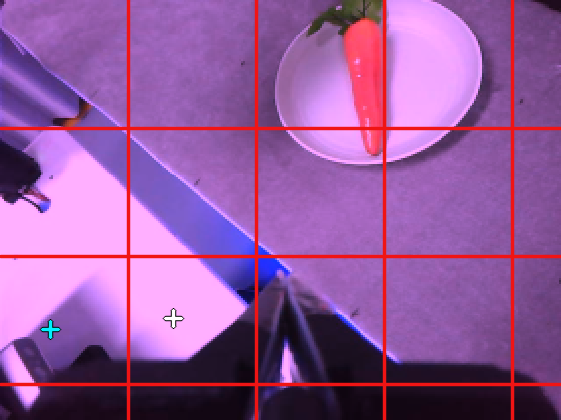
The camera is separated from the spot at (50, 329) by 42.0 cm.
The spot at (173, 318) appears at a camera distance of 40.2 cm.
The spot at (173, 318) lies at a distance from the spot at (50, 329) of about 13.7 cm.
